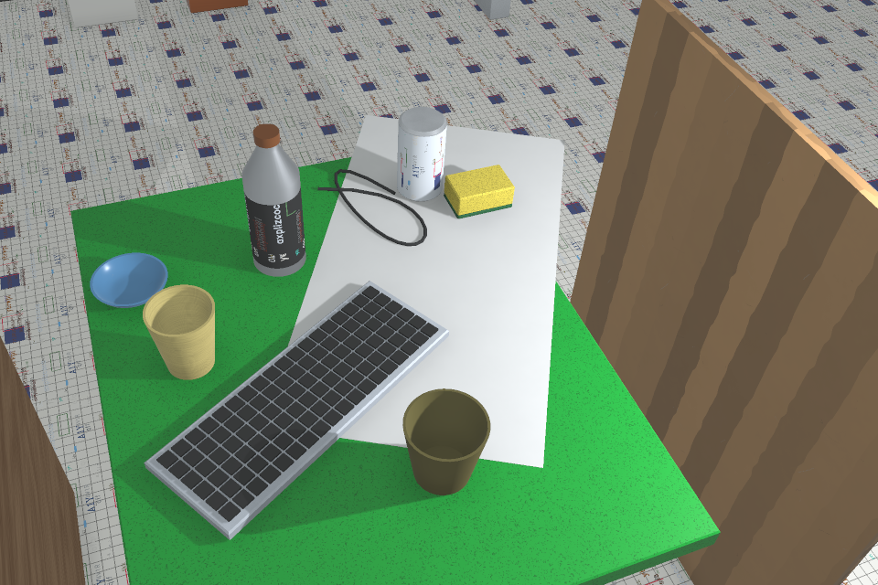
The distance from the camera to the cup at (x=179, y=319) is 1.03 metres.
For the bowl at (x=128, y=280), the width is 0.09 metres.
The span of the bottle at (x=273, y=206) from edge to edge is 0.07 metres.
